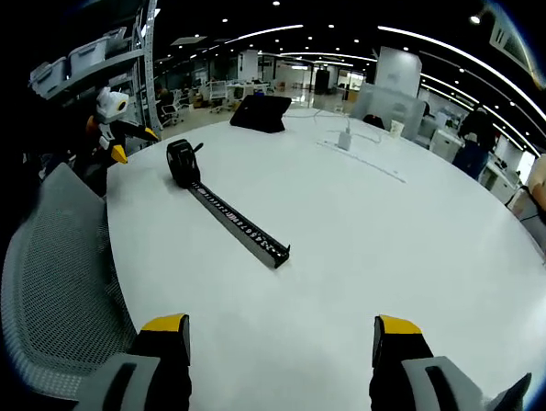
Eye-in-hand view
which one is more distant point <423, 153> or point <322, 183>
point <423, 153>
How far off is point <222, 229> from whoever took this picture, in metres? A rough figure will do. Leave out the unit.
0.26
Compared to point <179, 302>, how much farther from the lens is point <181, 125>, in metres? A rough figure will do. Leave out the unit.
3.01
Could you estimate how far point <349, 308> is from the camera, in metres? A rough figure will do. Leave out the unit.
0.17
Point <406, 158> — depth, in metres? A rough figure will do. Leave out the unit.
0.48
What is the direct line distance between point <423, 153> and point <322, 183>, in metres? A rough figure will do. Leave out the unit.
0.55
